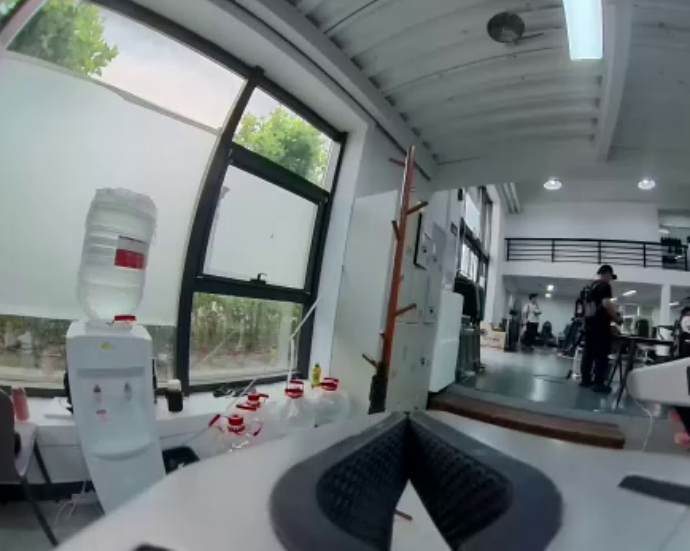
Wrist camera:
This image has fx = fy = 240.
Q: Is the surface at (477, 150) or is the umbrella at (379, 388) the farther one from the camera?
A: the surface at (477, 150)
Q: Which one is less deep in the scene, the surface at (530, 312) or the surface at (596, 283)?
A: the surface at (596, 283)
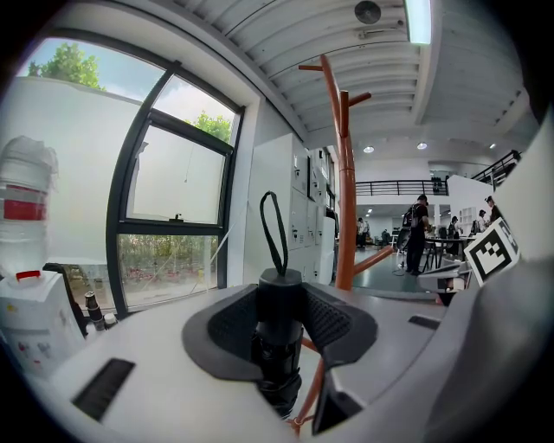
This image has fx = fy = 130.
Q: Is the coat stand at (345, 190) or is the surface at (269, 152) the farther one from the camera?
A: the surface at (269, 152)
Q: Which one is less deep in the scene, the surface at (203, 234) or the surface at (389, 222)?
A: the surface at (203, 234)
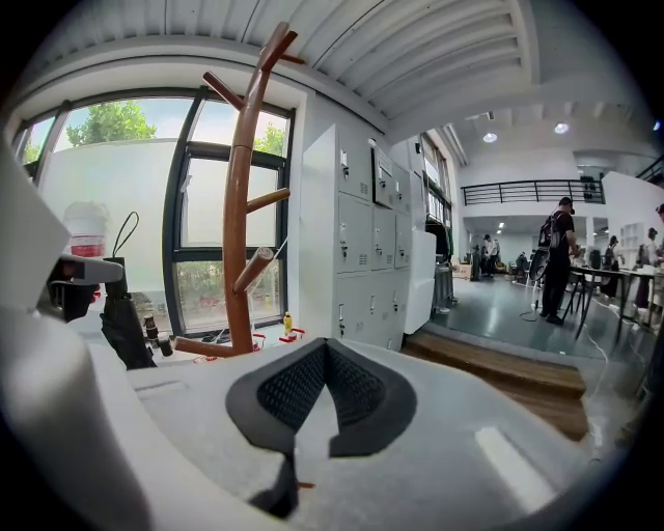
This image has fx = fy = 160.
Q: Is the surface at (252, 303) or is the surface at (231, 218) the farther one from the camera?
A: the surface at (252, 303)
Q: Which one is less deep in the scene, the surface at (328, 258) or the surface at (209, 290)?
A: the surface at (328, 258)
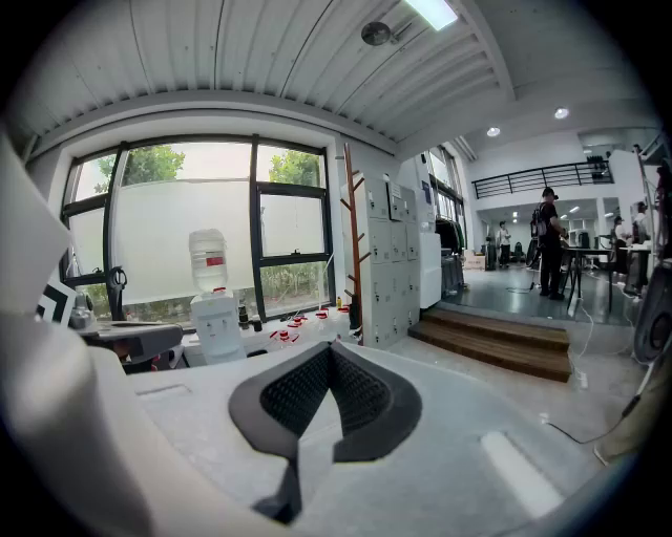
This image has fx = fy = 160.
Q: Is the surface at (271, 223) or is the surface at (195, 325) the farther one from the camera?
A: the surface at (271, 223)
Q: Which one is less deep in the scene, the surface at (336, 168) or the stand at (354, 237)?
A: the stand at (354, 237)
